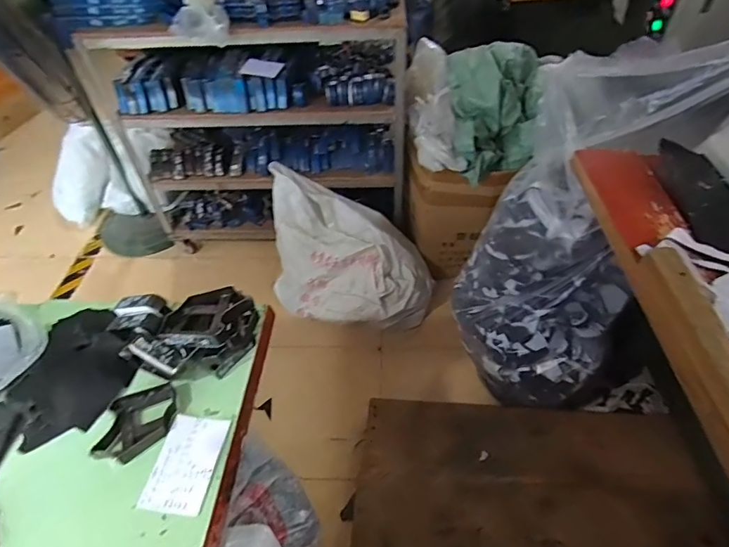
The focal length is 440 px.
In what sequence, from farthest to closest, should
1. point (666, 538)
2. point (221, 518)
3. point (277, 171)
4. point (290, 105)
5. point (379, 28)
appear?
point (277, 171) → point (290, 105) → point (379, 28) → point (666, 538) → point (221, 518)

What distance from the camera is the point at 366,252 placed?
1.645m

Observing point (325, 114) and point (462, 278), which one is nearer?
point (462, 278)

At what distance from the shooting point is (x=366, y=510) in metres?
1.273

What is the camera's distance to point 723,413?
1.546ft

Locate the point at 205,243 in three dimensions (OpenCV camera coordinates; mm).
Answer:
(-768, -146, 2159)

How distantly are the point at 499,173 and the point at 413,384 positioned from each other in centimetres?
88.0

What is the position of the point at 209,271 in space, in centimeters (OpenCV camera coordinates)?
(-75.5, -1.0, 217.2)

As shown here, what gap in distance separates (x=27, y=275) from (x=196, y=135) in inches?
40.32

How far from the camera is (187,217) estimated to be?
2.051 metres

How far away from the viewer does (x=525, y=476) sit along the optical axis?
1309mm

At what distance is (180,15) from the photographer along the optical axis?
1341 millimetres

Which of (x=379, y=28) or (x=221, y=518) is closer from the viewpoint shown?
(x=221, y=518)

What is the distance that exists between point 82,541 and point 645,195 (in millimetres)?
1035

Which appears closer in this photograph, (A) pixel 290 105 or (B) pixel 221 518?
(B) pixel 221 518

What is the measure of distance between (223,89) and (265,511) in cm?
133.0

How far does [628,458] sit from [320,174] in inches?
57.14

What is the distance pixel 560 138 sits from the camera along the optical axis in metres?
0.936

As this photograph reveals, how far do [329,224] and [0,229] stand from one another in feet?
5.969

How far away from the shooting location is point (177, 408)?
2.704ft

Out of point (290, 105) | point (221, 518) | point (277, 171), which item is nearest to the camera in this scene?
point (221, 518)

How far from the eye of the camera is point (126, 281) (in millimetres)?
1919

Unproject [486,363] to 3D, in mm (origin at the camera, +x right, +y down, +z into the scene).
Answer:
(400, 294, 1456)
